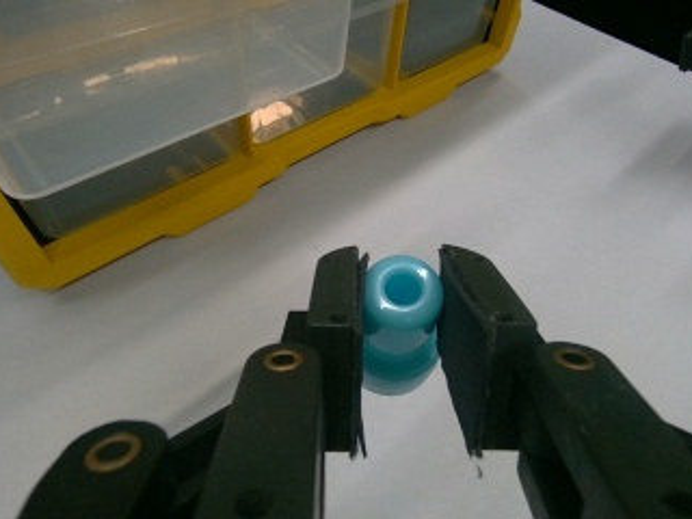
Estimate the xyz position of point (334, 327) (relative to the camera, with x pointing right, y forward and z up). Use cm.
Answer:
(-0.2, 7.5, -1.1)

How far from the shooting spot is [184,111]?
0.136 m

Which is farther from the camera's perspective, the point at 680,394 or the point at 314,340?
the point at 680,394

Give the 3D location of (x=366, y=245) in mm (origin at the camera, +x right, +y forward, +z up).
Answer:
(12, 276, 8)

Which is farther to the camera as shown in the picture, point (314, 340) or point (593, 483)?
point (314, 340)

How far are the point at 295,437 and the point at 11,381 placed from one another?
0.215 meters

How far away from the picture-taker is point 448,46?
1.175ft

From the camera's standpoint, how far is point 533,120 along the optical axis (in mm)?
366

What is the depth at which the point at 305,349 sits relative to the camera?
73mm

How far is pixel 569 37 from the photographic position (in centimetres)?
45.7

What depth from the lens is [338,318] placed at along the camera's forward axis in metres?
0.078

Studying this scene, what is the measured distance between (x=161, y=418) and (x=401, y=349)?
15.5 centimetres

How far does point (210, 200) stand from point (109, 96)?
14.8cm

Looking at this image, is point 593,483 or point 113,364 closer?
point 593,483

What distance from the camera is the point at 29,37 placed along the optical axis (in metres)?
0.101

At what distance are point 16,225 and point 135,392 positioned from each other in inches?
3.45

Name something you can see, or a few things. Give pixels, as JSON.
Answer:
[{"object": "pulled-out clear drawer", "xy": [141, 74]}]

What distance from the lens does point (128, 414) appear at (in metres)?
0.207
